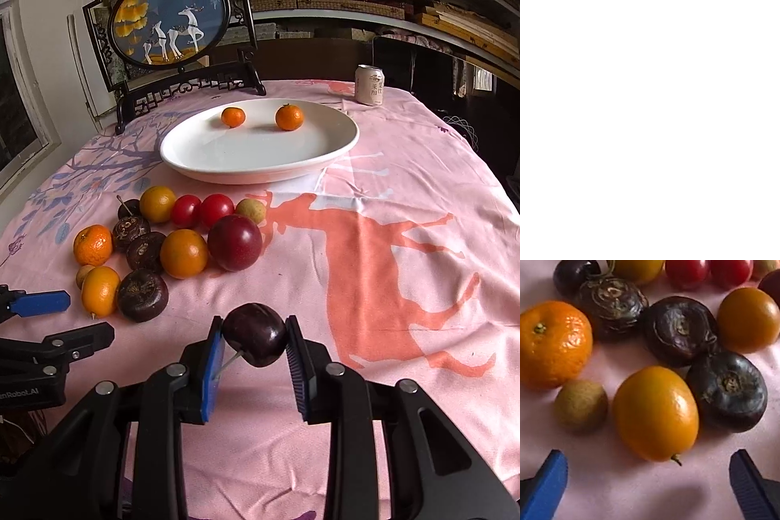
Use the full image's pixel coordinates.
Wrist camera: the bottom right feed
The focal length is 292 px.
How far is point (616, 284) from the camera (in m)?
0.154
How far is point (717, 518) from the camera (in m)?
0.118
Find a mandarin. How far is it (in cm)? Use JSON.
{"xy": [548, 343], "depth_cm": 12.2}
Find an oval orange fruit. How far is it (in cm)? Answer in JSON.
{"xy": [656, 412], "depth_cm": 11.3}
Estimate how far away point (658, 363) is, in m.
0.154
